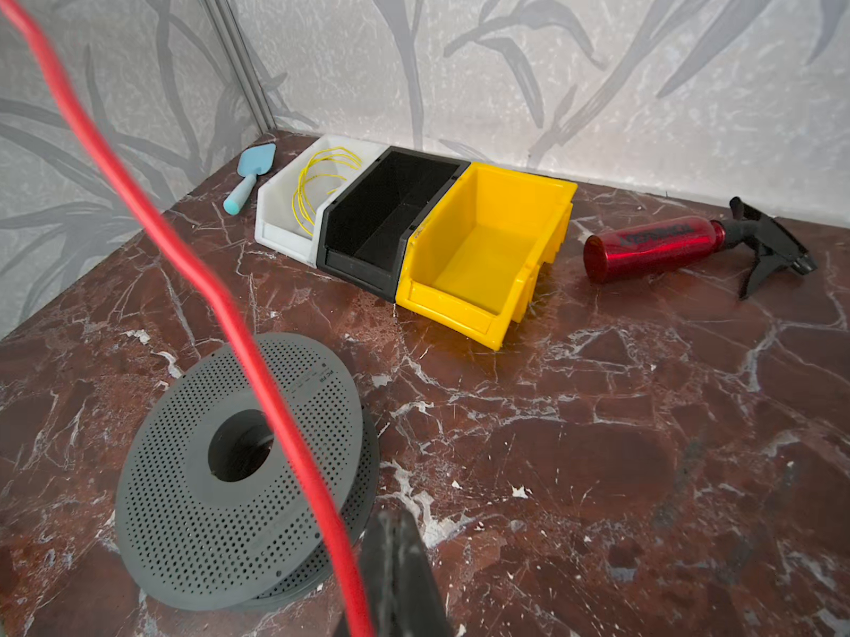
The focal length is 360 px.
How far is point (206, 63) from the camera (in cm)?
69.8
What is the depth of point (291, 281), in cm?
48.6
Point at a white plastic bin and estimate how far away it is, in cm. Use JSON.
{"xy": [279, 233], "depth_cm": 48.0}
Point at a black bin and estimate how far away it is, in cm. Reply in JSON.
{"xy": [371, 220], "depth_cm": 49.0}
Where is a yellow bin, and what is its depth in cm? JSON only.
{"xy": [494, 229], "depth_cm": 46.2}
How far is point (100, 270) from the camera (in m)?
0.59
